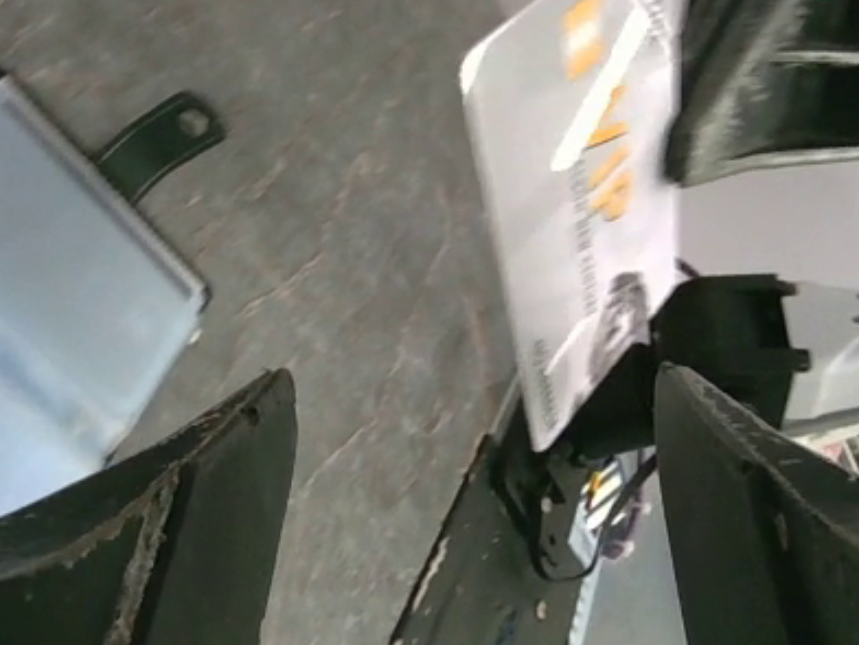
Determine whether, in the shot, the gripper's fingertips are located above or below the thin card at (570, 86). Below
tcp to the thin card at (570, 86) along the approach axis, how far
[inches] 1.1 inches
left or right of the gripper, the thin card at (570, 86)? Right
